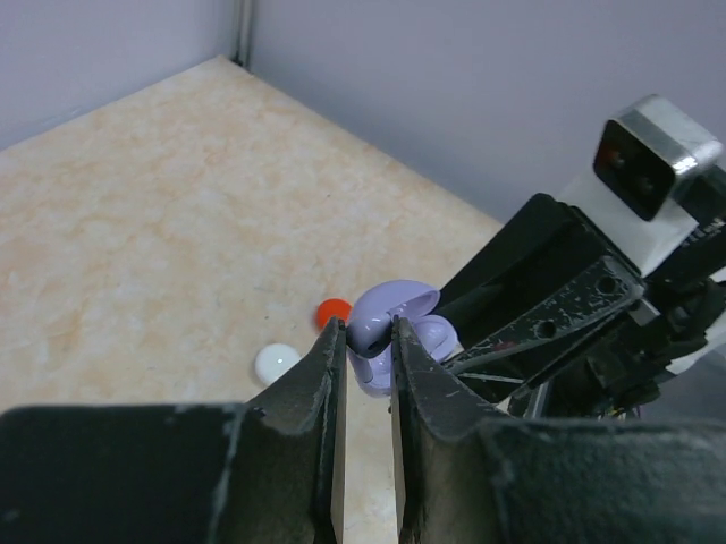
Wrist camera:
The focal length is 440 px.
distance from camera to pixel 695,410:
63.7 centimetres.
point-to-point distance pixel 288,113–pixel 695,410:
78.9 centimetres.
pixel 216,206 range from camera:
59.6 centimetres.
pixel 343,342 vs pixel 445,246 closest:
Pixel 343,342.
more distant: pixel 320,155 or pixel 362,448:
Pixel 320,155.
